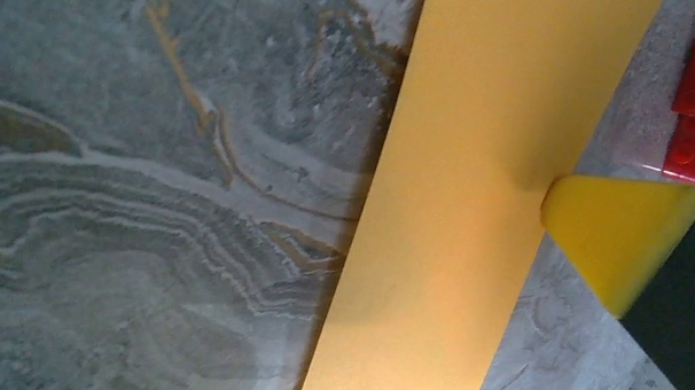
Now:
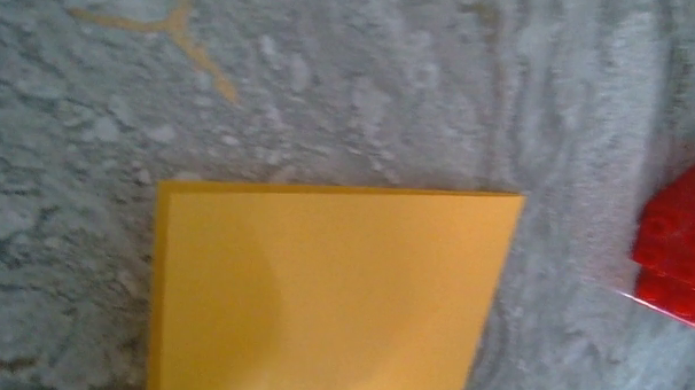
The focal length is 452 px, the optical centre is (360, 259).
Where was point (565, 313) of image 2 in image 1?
[614, 146]
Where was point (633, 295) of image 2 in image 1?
[662, 166]
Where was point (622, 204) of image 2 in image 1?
[680, 22]
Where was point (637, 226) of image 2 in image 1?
[683, 65]
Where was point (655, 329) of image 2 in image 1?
hidden
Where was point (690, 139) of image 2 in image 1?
out of view
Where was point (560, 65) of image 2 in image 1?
out of view
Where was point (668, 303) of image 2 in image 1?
out of view
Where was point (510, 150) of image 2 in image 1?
out of view
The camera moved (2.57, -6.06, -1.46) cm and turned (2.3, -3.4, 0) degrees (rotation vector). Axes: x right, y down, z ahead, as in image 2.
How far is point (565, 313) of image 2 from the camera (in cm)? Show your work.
Same point in image 1: (614, 146)
Lens distortion: small
Without the rotation = (614, 146) rotated by (-2.3, 3.4, 0) degrees = (648, 161)
Parallax in y = 161 - 313 = -152 px
Pixels from centre = 161 - 259 = -98 px
Depth = (focal length · move down - pixels from centre · move ahead) / parallax = (452 · (-6.06) - (-98) · (-1.46)) / (-152) = (-2739.12 - 143.08) / (-152) = -2882.2 / (-152) = 19.0 cm
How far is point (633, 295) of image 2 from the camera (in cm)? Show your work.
Same point in image 1: (662, 166)
Lens distortion: small
Without the rotation = (662, 166) rotated by (-2.3, 3.4, 0) degrees = (700, 181)
Parallax in y = 181 - 295 = -114 px
Pixels from centre = 181 - 259 = -78 px
Depth = (focal length · move down - pixels from centre · move ahead) / parallax = (452 · (-6.06) - (-78) · (-1.46)) / (-114) = (-2739.12 - 113.88) / (-114) = -2853 / (-114) = 25.0 cm
